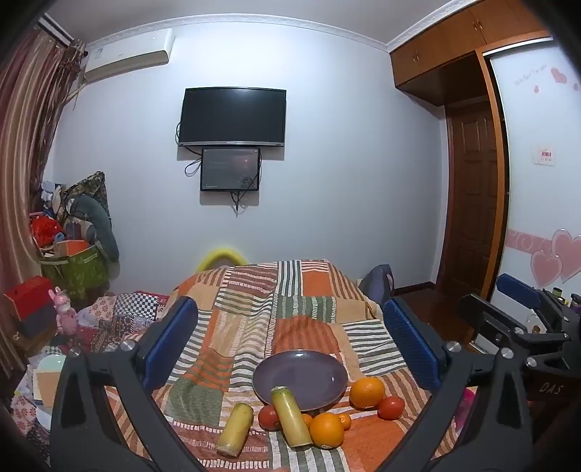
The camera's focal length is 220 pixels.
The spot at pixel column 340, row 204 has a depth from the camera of 1.67 m.
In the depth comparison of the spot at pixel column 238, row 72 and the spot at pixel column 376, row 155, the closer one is the spot at pixel column 238, row 72.
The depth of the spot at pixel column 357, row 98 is 1.54 m.
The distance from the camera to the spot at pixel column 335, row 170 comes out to 1.61 m.
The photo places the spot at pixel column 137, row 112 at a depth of 1.17 m.
